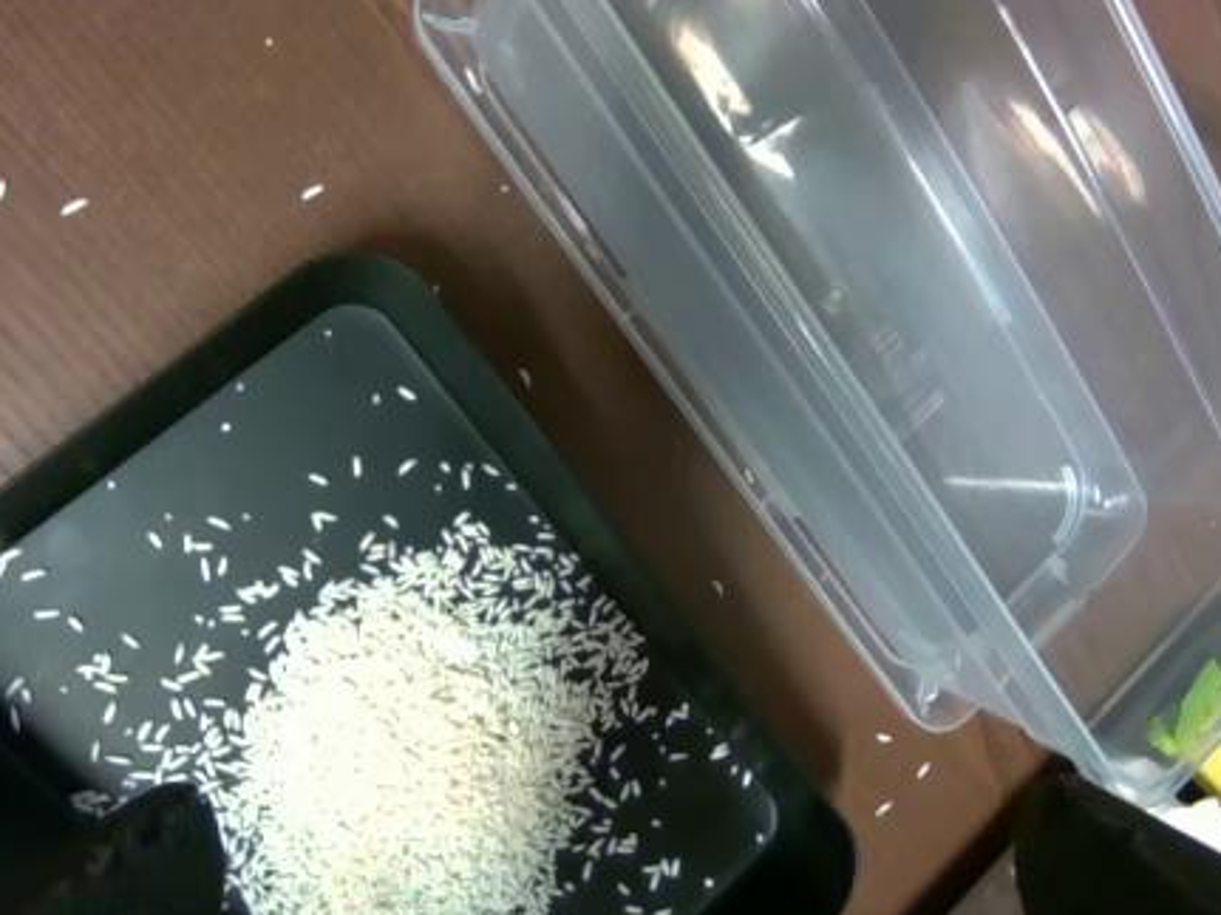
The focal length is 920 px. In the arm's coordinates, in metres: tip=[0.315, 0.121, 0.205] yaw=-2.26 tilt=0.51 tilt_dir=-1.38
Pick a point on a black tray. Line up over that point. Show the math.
Black tray: at (273, 403)
Going straight down, the gripper lands at: (386, 562)
Error right in the image ≈ -0.034 m
Error up in the image ≈ 0.050 m
Image right, in the arm's axes = (cos(yaw), sin(yaw)) = (cos(-2.26), sin(-2.26)) = (-0.636, -0.772)
Image up, in the arm's axes = (-sin(yaw), cos(yaw)) = (0.772, -0.636)
Move = error right × image right + error up × image up = -0.034 × (-0.636, -0.772) + 0.050 × (0.772, -0.636) = (0.060, -0.006) m
Target = tip + move = (0.315, 0.121) + (0.060, -0.006) = (0.375, 0.115) m
Length of the move = √(0.060² + (-0.006)²) = 0.060 m
Lined up before the move (within 0.02 m)? 0.060 ≥ 0.02, so no
